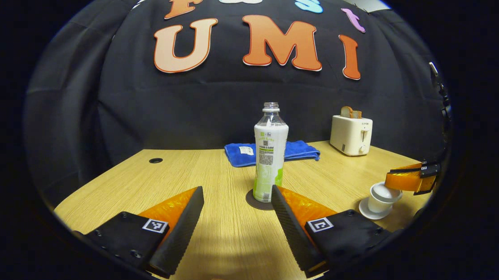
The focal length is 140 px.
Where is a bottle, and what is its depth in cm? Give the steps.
Pixel: (270, 128)
Edges: (256, 152), (284, 152)
Size in the image = 284 - 256 = 28 px
Real size ≈ 4.5 cm
Depth = focal length × real size / size in the image = 140 × 4.5 / 28 = 22.5 cm
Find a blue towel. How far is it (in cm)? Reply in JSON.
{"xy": [241, 152], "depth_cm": 45.3}
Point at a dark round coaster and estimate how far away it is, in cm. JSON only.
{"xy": [264, 206], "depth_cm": 21.0}
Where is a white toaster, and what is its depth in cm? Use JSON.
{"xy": [350, 136], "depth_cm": 37.4}
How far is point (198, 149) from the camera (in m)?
0.57
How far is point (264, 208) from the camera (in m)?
0.20
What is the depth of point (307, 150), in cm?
42.8
